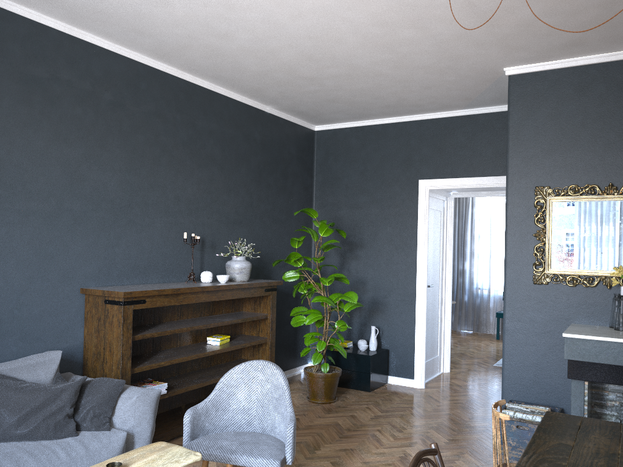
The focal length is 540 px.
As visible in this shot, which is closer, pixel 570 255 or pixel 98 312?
pixel 98 312

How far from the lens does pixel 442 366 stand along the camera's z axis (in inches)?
261

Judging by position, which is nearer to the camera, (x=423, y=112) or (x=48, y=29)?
(x=48, y=29)

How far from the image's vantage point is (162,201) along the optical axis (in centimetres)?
453

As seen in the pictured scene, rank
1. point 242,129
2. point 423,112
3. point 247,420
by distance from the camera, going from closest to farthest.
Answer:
1. point 247,420
2. point 242,129
3. point 423,112

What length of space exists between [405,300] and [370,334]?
588 mm

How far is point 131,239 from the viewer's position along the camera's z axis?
4256 millimetres

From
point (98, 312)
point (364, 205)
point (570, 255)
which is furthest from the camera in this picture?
point (364, 205)

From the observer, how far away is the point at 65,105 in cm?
375

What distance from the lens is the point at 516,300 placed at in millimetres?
4331

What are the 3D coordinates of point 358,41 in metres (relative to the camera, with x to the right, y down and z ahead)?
(0.34, -1.45, 3.90)

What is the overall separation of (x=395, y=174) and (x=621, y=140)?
8.23 feet

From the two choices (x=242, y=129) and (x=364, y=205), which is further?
(x=364, y=205)

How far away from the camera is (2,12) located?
337 cm

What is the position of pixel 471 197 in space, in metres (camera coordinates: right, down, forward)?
(3.02, -0.84, 10.20)

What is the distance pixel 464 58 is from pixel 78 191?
3.07 m

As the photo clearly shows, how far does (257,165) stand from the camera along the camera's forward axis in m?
5.66

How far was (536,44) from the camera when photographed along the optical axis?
3.86m

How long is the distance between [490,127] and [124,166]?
11.9 ft

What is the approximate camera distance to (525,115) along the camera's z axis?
14.2ft

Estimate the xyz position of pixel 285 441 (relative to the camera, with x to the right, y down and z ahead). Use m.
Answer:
(-0.14, 1.05, 2.84)

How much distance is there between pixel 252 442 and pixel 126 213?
83.9 inches

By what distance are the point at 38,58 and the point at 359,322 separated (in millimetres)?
4205
